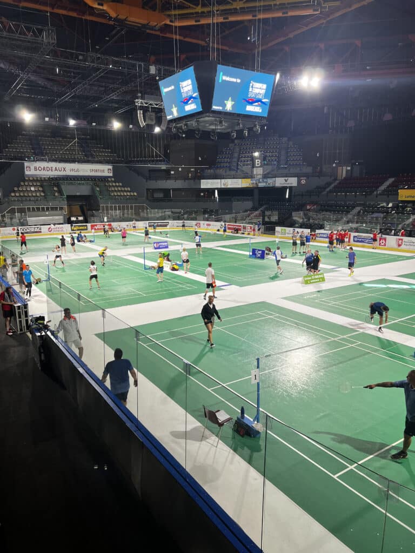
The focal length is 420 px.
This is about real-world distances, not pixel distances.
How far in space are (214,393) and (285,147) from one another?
5808 cm

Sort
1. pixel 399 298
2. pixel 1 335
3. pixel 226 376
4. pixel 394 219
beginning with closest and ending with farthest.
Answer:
pixel 226 376 → pixel 1 335 → pixel 399 298 → pixel 394 219

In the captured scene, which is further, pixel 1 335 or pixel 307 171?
pixel 307 171

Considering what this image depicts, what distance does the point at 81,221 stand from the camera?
56031 mm

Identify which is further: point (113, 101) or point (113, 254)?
point (113, 101)

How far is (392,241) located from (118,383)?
107 feet

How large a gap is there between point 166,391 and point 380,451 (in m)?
4.10

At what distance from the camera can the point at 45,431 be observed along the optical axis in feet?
27.1

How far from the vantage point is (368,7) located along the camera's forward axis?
37.4 metres

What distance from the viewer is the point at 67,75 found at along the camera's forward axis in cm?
4300

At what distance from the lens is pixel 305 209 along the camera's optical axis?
51.3m

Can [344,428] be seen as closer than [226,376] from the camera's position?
Yes

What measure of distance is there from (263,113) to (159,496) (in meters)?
28.2

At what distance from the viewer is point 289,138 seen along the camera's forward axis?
5991 centimetres

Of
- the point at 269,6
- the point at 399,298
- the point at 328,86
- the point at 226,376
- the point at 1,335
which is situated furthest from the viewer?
the point at 328,86

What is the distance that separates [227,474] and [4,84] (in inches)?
2129

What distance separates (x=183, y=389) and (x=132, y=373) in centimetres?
151

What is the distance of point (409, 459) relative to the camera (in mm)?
7438

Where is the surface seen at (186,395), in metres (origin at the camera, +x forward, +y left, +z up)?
(6.56, 0.33, -1.88)

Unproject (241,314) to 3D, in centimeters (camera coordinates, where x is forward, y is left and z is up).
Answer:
(1677, -138, -154)

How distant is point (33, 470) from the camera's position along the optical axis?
7.06 m

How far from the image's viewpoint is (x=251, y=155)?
6097 cm

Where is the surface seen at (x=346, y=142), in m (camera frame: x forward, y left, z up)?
(53.97, -17.98, 17.35)
